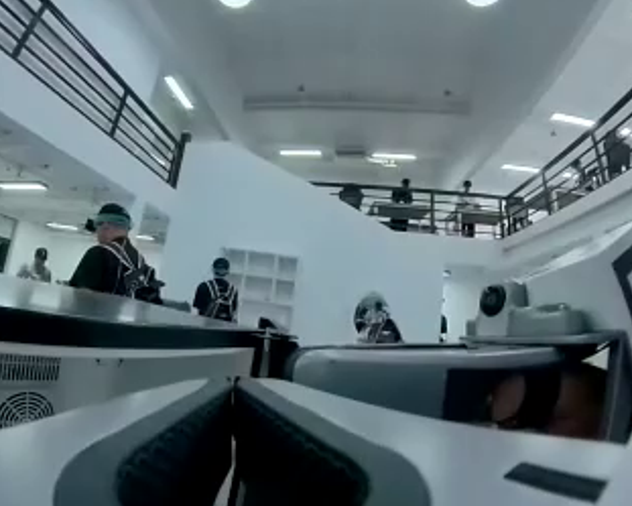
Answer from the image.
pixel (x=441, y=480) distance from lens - 5 centimetres
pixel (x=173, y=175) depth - 424 centimetres
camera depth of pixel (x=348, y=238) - 426 centimetres
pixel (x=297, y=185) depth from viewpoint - 443 centimetres
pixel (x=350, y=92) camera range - 510 centimetres
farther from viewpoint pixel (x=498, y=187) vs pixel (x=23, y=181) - pixel (x=498, y=187)
